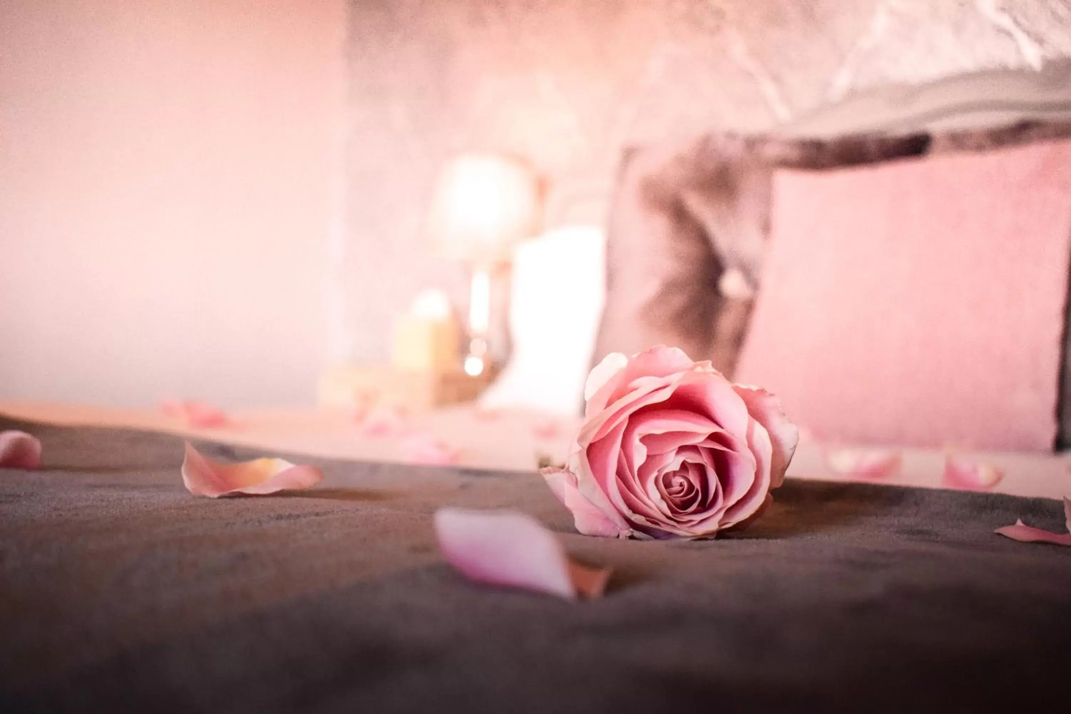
- depth at the spot at pixel (492, 528): 24.7 cm
- distance to the pink rose at (673, 449) minus distance to the scattered rose petal at (512, 553): 5.1 cm
- the spot at pixel (643, 520) depth (from camera): 29.9 cm
- camera-nearest of the spot at pixel (527, 547) and the spot at pixel (750, 495): the spot at pixel (527, 547)
- straight-line distance the scattered rose petal at (512, 553) to the pink rose at (673, 449): 7.3 cm
